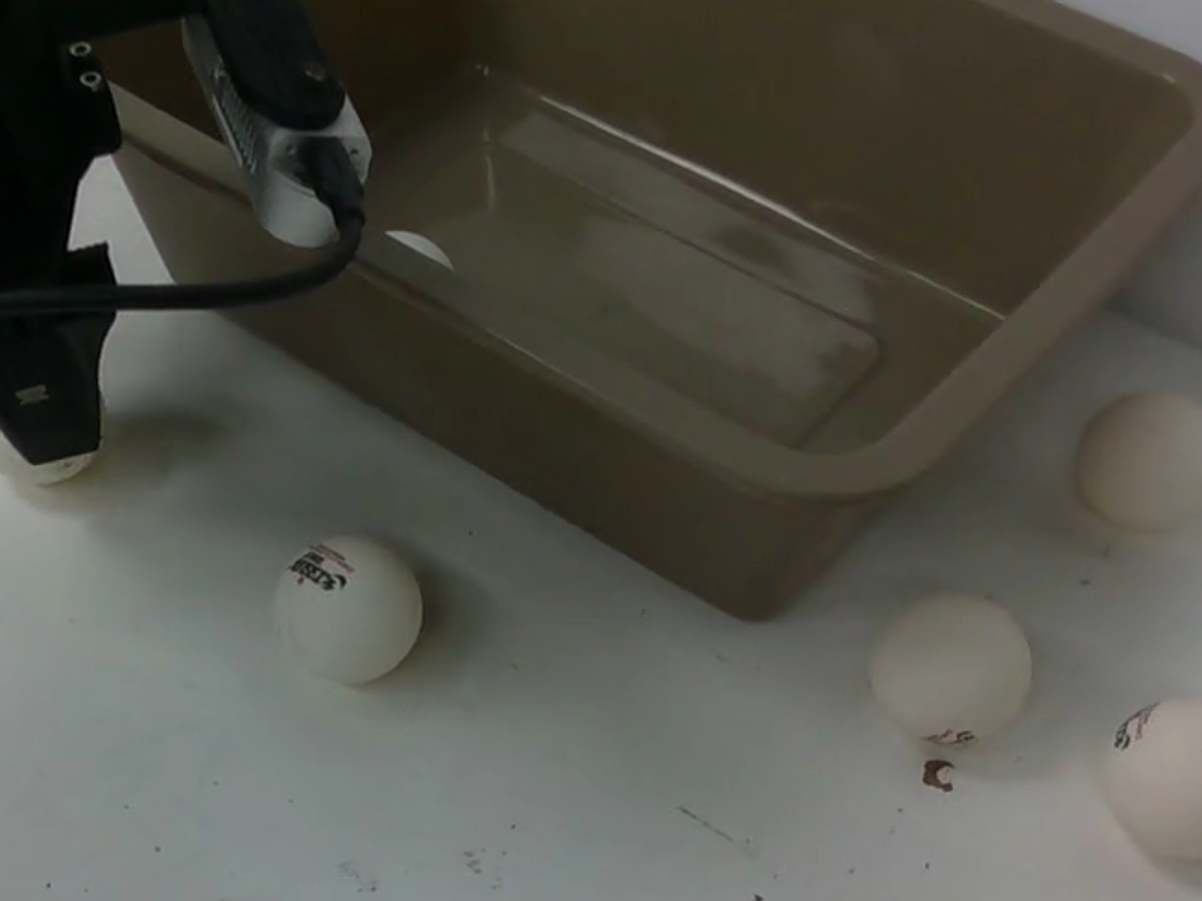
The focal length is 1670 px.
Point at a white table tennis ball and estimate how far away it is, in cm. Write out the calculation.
Location: (344, 589)
Opposite edges: (298, 558), (400, 660)
Size in pixels = sqrt((400 - 298)**2 + (660 - 558)**2) = 144 px
Physical size ~ 3.8 cm
Distance from the camera = focal length * physical size / size in pixels = 1670 * 3.8 / 144 = 44.1 cm
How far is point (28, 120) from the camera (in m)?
0.38
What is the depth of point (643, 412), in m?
0.40
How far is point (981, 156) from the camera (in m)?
0.54
